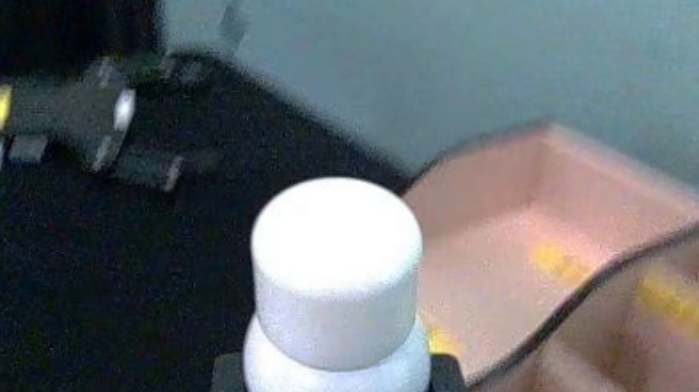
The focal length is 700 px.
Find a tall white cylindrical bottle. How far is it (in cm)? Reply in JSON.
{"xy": [334, 359], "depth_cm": 12.9}
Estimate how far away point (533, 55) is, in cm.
50.3
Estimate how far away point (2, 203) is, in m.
0.580
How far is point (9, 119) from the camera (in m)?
0.402
